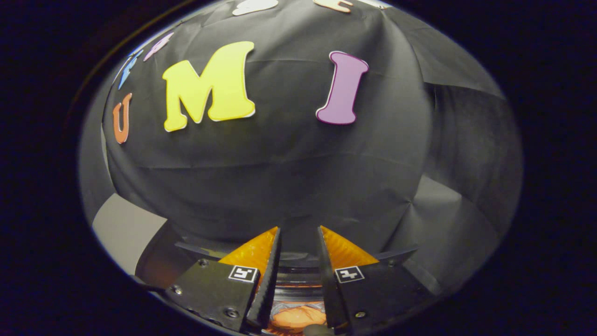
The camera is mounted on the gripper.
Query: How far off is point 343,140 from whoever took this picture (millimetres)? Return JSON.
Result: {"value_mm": 384}
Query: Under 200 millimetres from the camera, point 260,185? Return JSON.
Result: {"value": false}
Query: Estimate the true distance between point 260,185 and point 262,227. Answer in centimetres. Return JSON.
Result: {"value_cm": 22.8}
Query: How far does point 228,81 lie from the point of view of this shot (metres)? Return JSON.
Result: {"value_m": 0.265}
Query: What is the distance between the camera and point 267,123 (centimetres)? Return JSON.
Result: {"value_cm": 34.4}
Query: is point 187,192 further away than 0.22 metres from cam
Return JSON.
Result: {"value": true}
